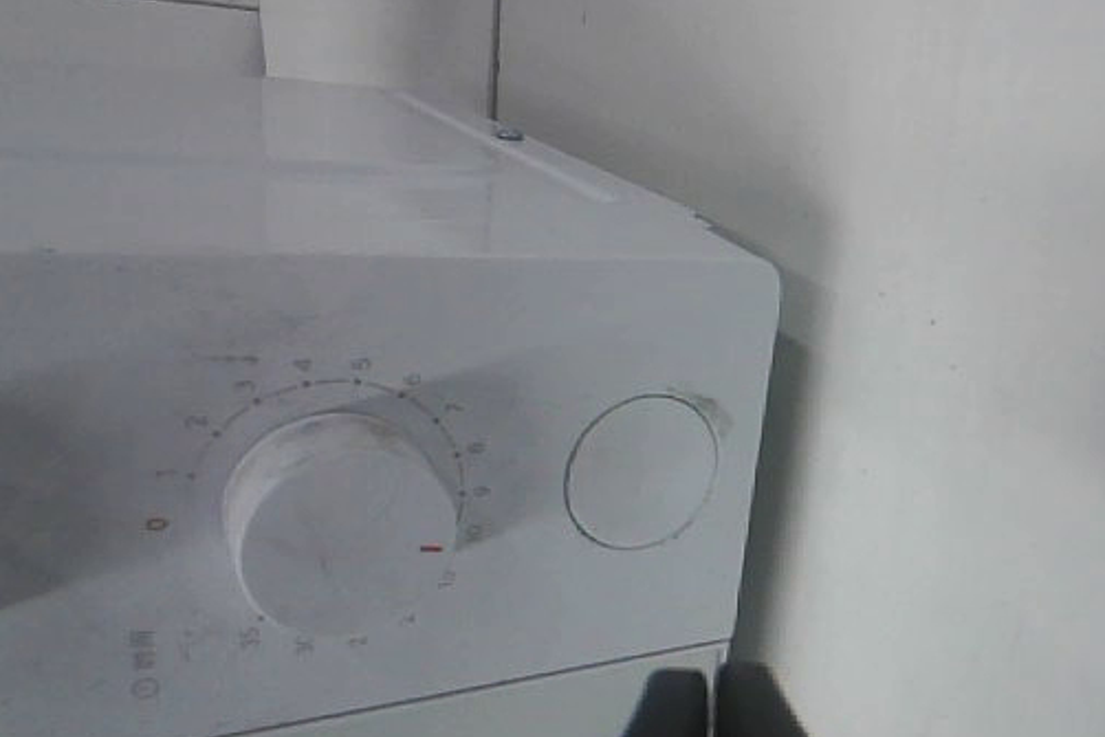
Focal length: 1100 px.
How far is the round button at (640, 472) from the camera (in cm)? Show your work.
Physical size ≈ 3.4 cm
Endpoints: (615, 549), (666, 396)
Size in the image = √((666 − 615)² + (549 − 396)²) = 161 px
Depth = focal length × physical size ÷ size in the image = 1100 × 3.4 ÷ 161 = 23.2 cm
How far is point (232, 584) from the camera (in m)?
0.196
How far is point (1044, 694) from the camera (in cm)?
19.4
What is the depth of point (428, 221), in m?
0.213
